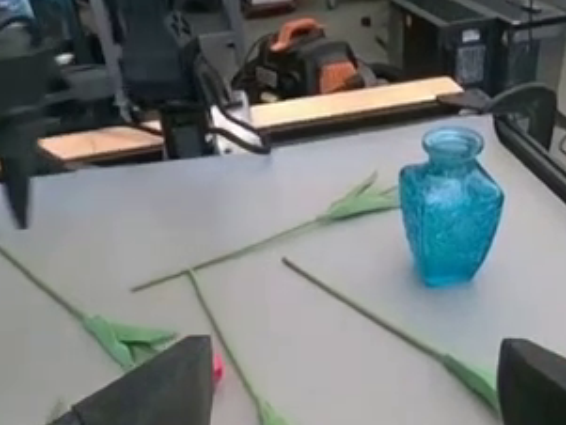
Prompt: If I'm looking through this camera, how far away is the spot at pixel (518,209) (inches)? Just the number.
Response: 23.4

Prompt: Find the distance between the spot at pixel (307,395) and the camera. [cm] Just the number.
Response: 42.5

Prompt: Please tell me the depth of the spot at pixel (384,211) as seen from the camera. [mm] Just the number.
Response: 613

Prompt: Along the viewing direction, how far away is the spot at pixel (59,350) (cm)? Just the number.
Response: 48.9

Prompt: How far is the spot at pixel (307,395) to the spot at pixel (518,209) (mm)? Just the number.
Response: 305

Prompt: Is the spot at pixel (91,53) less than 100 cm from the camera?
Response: no

